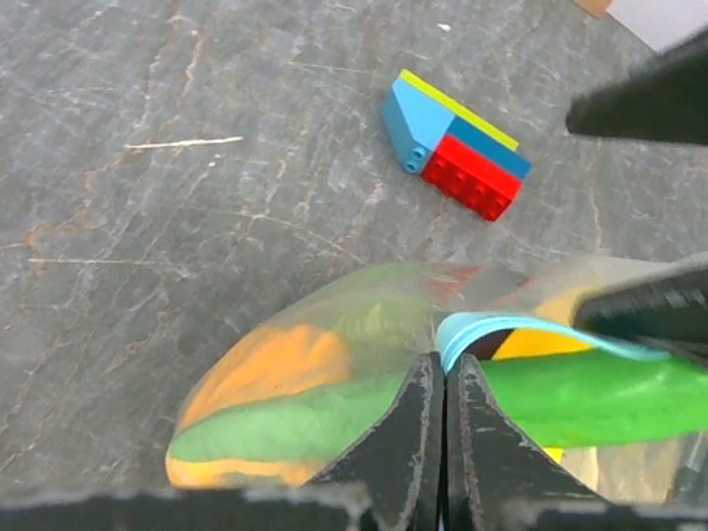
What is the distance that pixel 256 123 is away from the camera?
0.463 meters

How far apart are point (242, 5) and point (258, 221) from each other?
0.566 ft

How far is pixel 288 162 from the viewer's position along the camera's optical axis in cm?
45.6

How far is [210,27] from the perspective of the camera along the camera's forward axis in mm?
486

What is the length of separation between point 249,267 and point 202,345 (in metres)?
0.055

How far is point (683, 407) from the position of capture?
0.564ft

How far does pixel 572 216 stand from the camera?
49.3 cm

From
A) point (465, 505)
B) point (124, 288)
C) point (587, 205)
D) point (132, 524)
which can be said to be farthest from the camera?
point (587, 205)

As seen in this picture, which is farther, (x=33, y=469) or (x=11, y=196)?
(x=11, y=196)

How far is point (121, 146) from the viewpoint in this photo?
1.425ft

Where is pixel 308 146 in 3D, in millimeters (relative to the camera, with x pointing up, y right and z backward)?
(79, -29, -464)

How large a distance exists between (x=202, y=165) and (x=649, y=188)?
13.54 inches

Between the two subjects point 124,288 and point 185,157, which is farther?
point 185,157

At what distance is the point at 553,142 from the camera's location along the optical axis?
518mm

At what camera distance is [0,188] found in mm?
408

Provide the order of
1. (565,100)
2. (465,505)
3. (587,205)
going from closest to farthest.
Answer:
(465,505) < (587,205) < (565,100)

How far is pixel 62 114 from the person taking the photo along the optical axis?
17.12 inches

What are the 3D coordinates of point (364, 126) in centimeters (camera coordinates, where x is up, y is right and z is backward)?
(9.8, 0.9, -48.1)

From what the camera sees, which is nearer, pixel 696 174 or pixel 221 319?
pixel 221 319

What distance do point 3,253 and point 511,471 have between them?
0.375 meters

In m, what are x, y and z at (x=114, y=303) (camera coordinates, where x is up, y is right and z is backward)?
(-0.022, -0.130, -0.394)

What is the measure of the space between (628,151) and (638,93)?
37.8 centimetres

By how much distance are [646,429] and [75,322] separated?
31.0 centimetres
